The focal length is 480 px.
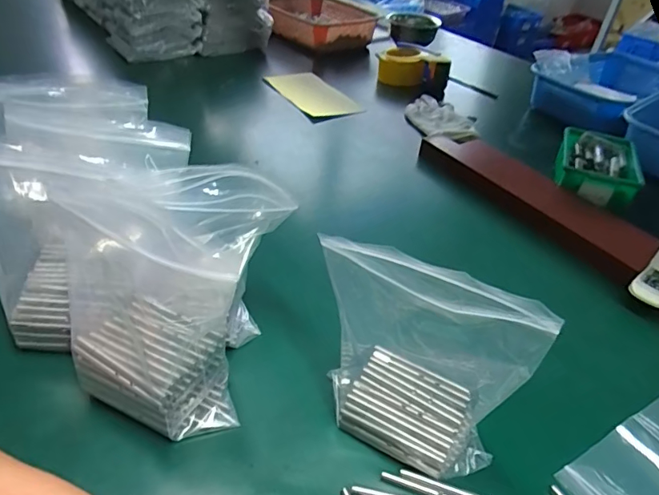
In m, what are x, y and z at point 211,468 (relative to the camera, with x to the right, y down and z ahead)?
(-0.082, 0.154, 0.331)

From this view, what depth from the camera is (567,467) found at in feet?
1.133

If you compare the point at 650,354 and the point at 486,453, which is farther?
the point at 650,354

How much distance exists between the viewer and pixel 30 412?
0.359 metres

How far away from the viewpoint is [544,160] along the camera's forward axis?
0.789m

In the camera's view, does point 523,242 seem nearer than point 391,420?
No

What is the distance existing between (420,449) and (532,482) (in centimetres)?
8.4

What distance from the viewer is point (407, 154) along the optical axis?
73.2 centimetres

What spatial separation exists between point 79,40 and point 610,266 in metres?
1.649

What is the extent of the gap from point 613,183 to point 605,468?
1.263 feet

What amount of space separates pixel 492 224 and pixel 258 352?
36.2 cm

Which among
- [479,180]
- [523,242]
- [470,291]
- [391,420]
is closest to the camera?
[470,291]

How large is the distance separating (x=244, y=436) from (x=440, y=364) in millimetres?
154

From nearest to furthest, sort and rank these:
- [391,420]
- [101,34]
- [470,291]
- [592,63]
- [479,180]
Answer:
[470,291] → [391,420] → [479,180] → [592,63] → [101,34]

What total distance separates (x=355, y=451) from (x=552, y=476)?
0.462 feet

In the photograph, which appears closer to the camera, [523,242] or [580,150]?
[523,242]

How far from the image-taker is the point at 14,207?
365 mm

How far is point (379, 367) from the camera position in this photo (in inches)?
14.48

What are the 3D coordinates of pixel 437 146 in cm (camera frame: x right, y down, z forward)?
(15.9, -14.8, 70.1)

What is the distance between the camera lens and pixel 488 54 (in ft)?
3.595

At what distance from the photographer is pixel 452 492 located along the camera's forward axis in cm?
32.4

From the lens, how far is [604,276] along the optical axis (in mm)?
503

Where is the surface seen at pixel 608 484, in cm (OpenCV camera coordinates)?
(19.7, 16.7, 34.0)
